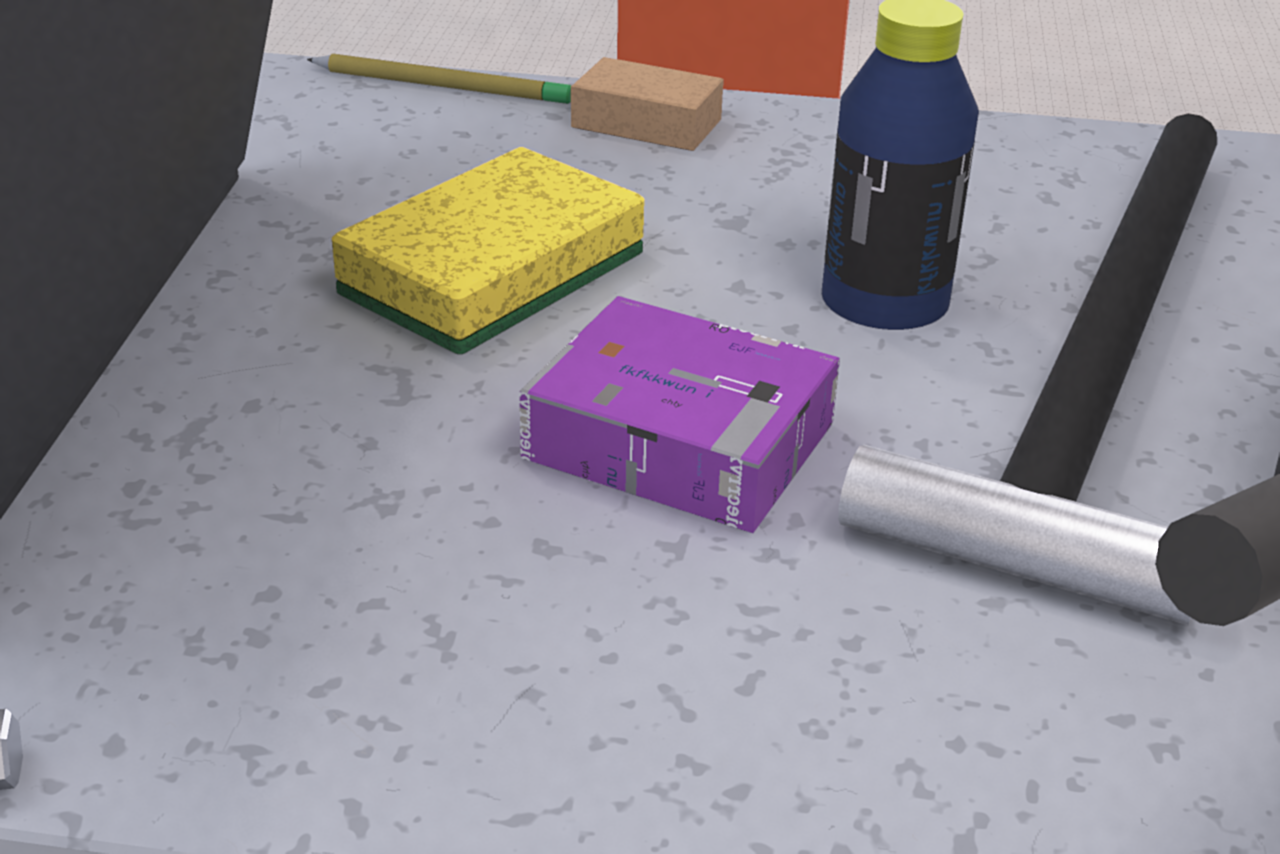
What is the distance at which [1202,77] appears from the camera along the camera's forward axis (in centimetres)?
274.0

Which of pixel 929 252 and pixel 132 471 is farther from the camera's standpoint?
pixel 929 252

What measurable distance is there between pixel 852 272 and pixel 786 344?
7.2cm

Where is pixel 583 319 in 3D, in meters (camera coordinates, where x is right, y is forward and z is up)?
(-0.022, 0.638, 0.042)

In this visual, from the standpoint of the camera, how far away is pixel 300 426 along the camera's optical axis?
22.64 inches

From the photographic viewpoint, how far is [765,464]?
52.1 centimetres

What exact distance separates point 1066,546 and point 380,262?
0.903 feet

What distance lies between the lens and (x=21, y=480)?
538 mm

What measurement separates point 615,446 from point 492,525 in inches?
1.87

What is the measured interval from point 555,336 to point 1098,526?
0.224 metres

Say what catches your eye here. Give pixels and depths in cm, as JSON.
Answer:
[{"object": "pen", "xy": [445, 77], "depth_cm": 80.7}, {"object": "sponge", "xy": [488, 248], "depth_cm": 62.7}]

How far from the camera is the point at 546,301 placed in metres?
0.641

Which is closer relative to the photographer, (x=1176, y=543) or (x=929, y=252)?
(x=1176, y=543)

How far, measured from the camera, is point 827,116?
0.796 meters

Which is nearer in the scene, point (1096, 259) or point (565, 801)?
point (565, 801)

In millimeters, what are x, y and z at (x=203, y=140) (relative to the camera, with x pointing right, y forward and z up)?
(-169, 639, 111)

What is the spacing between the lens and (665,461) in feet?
1.746

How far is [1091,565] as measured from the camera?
1.623ft
